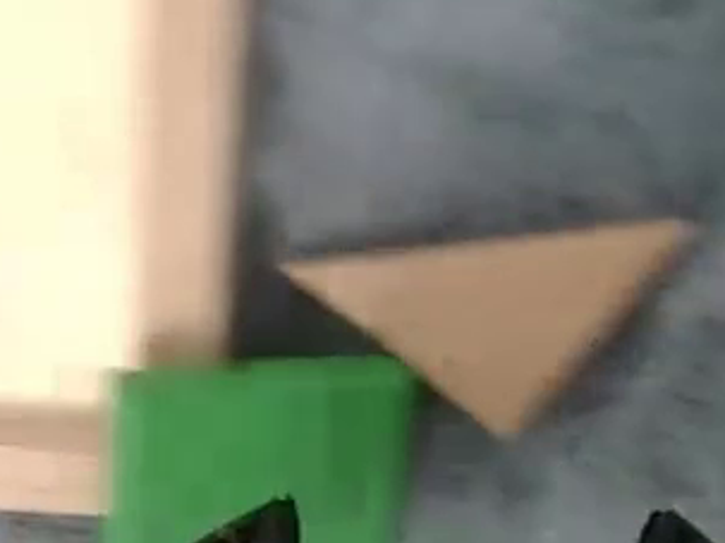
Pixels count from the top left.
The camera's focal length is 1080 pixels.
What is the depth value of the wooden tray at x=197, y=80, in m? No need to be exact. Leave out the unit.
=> 0.13
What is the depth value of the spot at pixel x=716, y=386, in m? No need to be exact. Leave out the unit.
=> 0.14
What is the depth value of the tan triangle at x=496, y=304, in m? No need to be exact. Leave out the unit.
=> 0.14
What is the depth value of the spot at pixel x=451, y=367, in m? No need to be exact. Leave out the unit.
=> 0.14
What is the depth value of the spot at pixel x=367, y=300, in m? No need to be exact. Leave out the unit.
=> 0.14
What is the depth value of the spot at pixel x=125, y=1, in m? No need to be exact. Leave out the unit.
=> 0.13
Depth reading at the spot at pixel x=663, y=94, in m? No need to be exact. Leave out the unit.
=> 0.13
